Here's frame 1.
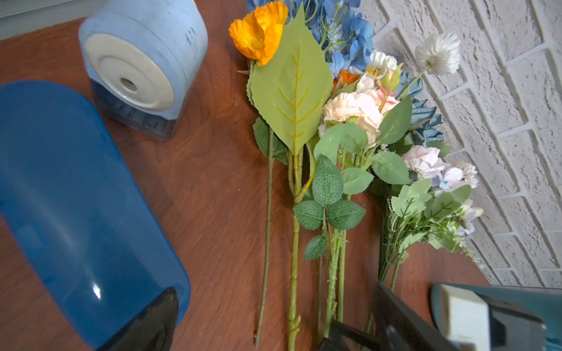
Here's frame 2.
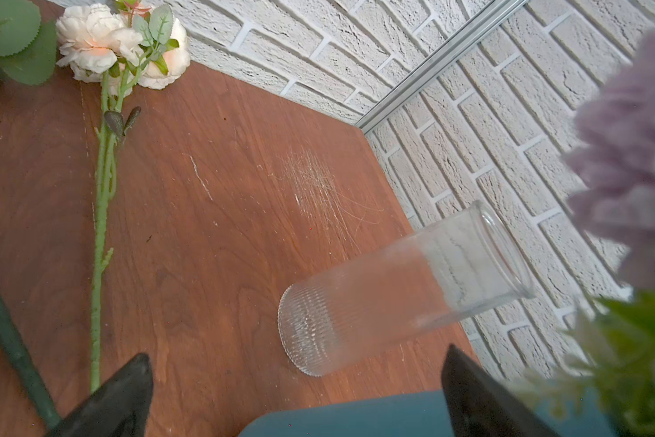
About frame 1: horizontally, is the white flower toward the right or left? Right.
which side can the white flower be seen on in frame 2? Left.
